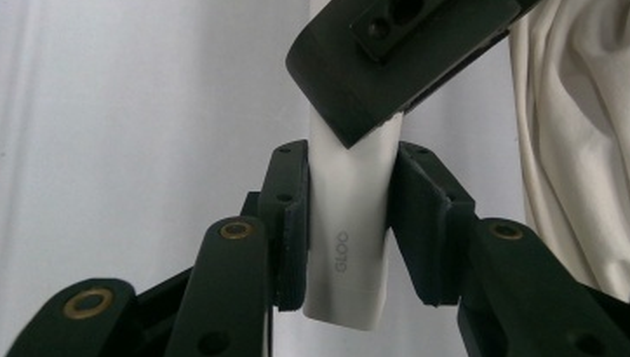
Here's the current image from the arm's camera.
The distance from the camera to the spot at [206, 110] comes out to 6.2 inches.
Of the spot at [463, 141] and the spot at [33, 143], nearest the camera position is the spot at [33, 143].
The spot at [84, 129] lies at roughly 5.7 inches from the camera.
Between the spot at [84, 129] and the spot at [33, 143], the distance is 0.7 inches.
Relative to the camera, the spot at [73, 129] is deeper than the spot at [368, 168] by 2.2 inches.
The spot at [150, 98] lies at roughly 6.0 inches from the camera.
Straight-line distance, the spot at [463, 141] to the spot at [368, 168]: 4.4 inches.
